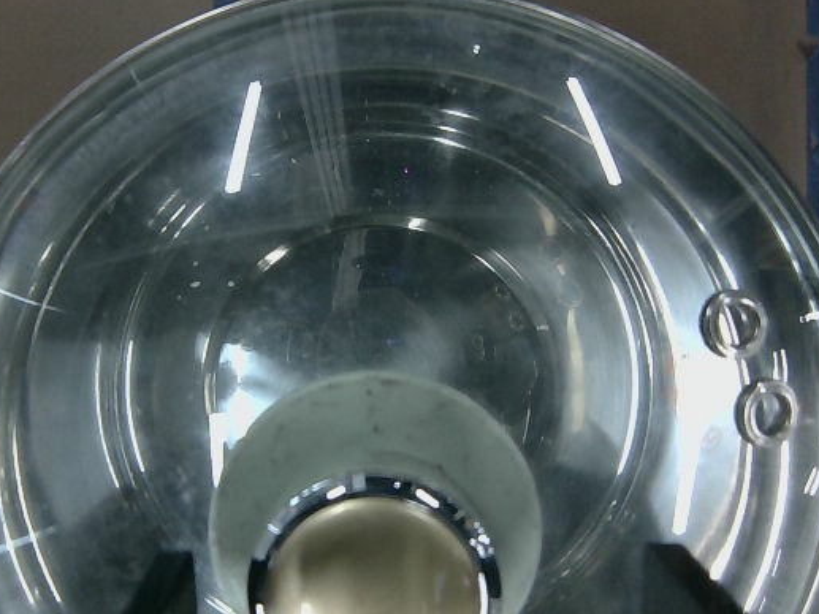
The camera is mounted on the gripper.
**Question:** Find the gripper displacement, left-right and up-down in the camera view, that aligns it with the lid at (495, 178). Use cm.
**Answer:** Right: 3.2 cm; up: 8.7 cm.

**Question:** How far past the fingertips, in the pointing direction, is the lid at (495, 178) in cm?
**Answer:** 9.1 cm.

